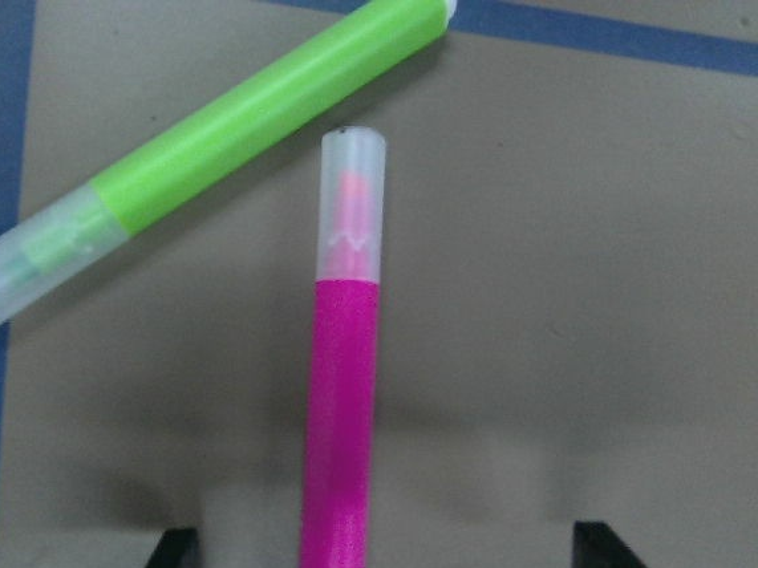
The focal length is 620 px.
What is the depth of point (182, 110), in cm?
14.9
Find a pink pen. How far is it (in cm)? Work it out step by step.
Position in the image: (340, 439)
Endpoints: (309, 381), (374, 384)
Apparent size = sqrt((374 - 309)**2 + (384 - 381)**2) = 65 px
True size ~ 1.5 cm
Depth = focal length * true size / apparent size = 620 * 1.5 / 65 = 14.3 cm
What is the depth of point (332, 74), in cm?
14.3
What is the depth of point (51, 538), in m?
0.140
